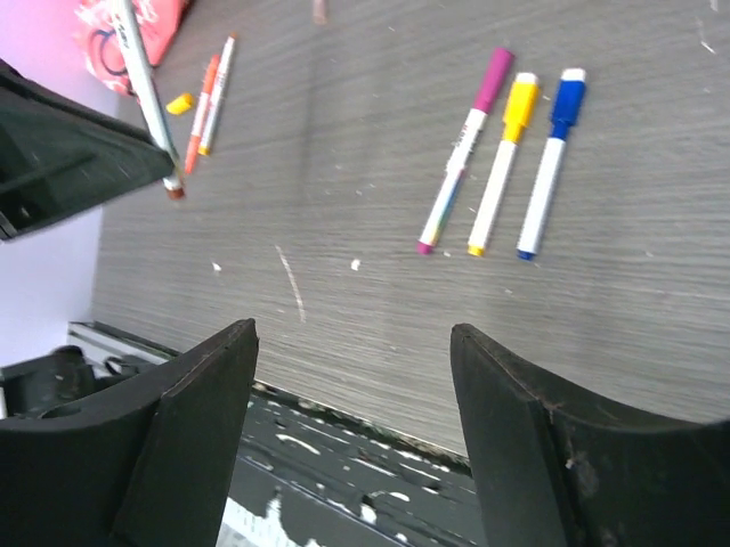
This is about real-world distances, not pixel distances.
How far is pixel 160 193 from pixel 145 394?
0.544m

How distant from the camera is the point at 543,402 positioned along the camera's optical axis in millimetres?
80

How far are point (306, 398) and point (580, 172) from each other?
264 millimetres

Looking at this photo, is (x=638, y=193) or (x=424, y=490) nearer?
(x=638, y=193)

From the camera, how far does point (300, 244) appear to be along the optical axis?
395 mm

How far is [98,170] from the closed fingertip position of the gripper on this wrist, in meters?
0.160

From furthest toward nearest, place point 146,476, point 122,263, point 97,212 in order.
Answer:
point 97,212
point 122,263
point 146,476

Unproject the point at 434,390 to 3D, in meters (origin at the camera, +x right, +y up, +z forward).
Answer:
(0.050, -0.075, 0.301)

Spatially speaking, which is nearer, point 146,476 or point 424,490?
point 146,476

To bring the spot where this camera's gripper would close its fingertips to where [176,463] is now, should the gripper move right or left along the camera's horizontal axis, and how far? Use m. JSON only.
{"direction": "left", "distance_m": 0.033}

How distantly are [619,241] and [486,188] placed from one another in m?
0.086

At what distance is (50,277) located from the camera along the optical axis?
683mm

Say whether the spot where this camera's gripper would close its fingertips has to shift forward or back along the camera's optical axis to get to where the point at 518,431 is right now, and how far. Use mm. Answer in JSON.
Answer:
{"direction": "back", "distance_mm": 61}

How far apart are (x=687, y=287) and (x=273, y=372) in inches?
12.29

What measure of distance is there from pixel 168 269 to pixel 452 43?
15.78 inches

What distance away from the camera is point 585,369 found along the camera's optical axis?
0.801 ft

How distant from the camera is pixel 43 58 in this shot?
0.655 metres

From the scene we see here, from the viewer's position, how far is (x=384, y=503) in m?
0.316

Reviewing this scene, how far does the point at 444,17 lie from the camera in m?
0.321

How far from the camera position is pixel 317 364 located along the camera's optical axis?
370 millimetres

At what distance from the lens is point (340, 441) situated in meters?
0.347

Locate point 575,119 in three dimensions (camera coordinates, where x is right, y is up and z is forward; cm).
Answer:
(12.3, 9.1, 25.3)

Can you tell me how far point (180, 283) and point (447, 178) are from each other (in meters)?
0.351

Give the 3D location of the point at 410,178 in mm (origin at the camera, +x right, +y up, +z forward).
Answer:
(37, 73, 328)

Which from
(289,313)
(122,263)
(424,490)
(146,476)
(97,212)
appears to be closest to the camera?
(146,476)

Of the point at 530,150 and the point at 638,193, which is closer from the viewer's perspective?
the point at 638,193

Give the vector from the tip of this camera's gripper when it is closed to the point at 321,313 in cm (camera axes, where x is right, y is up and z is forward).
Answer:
(-2.9, -1.1, 22.3)
